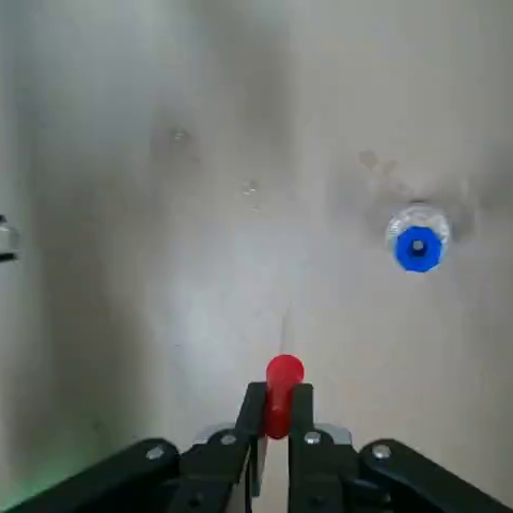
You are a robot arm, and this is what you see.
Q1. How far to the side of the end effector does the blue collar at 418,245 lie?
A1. 9.7 cm right.

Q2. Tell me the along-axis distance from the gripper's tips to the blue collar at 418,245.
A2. Around 17.6 cm.

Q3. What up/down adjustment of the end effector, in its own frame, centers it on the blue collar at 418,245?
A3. 4.5 cm up.

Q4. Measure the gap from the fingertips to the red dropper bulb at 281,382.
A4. Around 1.0 cm.

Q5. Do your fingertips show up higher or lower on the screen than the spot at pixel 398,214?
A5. Lower.

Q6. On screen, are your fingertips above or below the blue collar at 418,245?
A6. Below.

